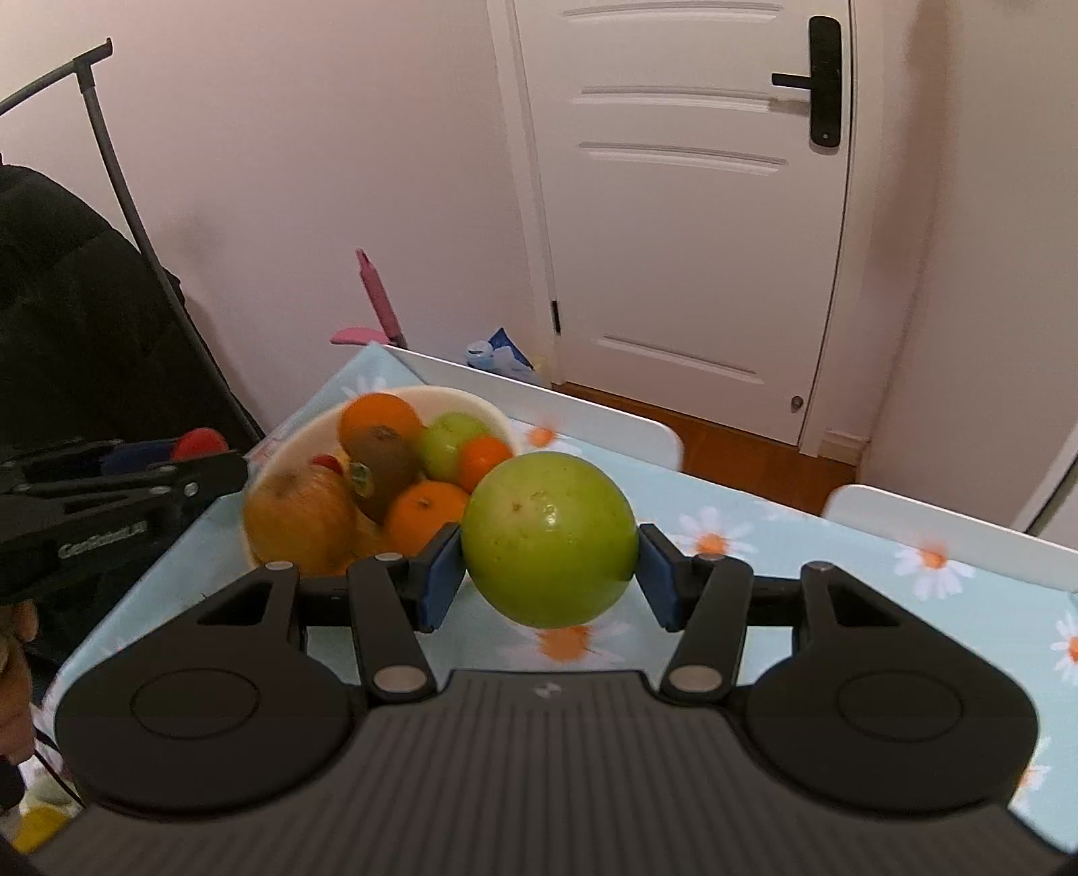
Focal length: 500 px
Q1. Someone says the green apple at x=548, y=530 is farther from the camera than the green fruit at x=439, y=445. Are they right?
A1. no

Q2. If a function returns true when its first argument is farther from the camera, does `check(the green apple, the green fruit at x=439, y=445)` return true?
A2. no

